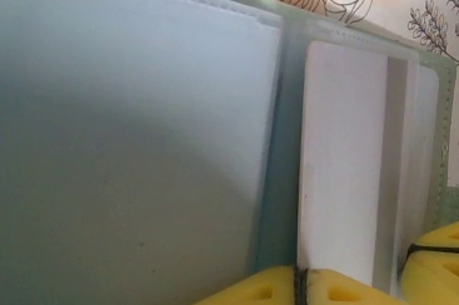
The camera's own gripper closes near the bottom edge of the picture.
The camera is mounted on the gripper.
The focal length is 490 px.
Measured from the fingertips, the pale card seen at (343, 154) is 1.2 inches away.
